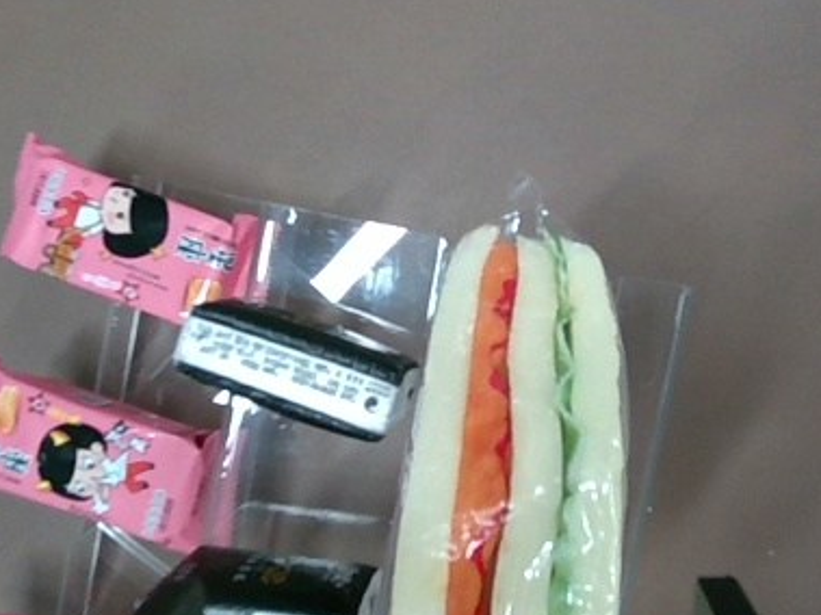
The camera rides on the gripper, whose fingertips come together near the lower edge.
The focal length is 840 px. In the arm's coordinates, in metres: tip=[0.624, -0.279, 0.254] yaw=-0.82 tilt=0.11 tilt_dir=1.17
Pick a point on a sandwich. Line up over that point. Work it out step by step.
Sandwich: pixel (512, 516)
Where the gripper would land: (476, 525)
Offset right in the image ≈ 0.008 m
Offset up in the image ≈ 0.001 m
Image right, in the arm's axes = (cos(yaw), sin(yaw)) = (cos(-0.82), sin(-0.82)) = (0.682, -0.731)
Image up, in the arm's axes = (-sin(yaw), cos(yaw)) = (0.731, 0.682)
Move = offset right · image right + offset up · image up = 0.008 · (0.682, -0.731) + 0.001 · (0.731, 0.682) = (0.006, -0.005) m
Target = tip + move = (0.624, -0.279) + (0.006, -0.005) = (0.630, -0.284) m
Distance to move = √(0.006² + (-0.005)²) = 0.008 m
Already lined up (within 0.02 m)? 0.008 < 0.02, so yes
